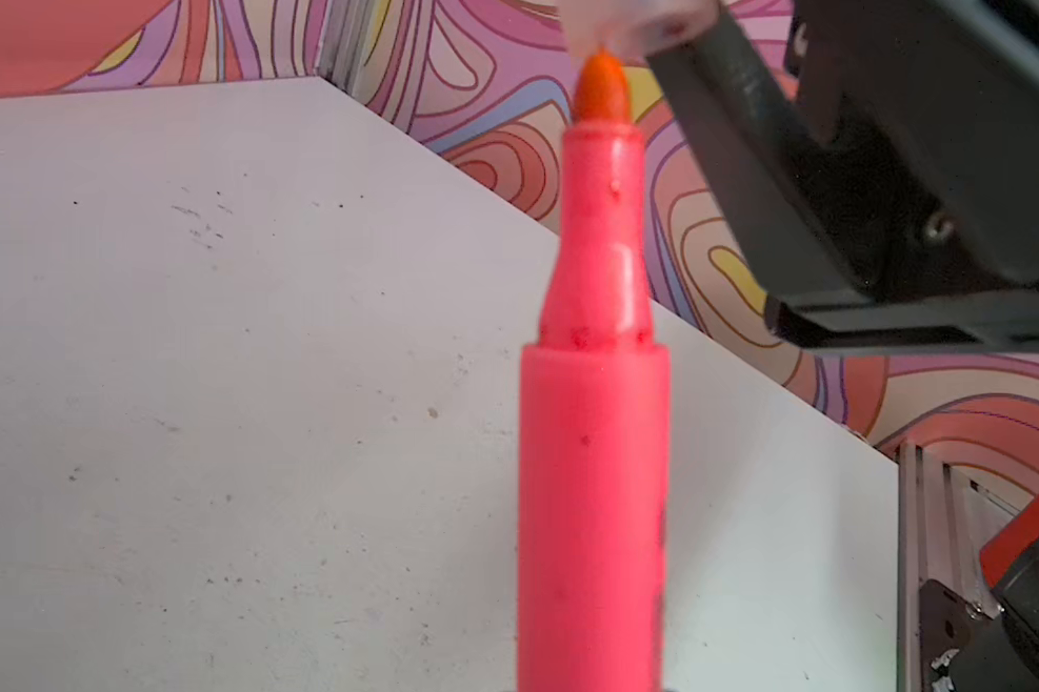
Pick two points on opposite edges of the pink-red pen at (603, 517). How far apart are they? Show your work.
True size ≈ 1.4 cm
Edge pixels: (518, 516), (665, 518)
Apparent size = sqrt((665 - 518)^2 + (518 - 516)^2) = 147 px
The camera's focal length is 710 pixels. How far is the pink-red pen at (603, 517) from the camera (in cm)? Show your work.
Distance = focal length * true size / apparent size = 710 * 1.4 / 147 = 6.8 cm
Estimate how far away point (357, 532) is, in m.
0.350
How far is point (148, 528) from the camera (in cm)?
30.7
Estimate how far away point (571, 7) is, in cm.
7.4
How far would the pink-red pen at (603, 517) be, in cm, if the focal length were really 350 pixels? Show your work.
Distance = focal length * true size / apparent size = 350 * 1.4 / 147 = 3.3 cm
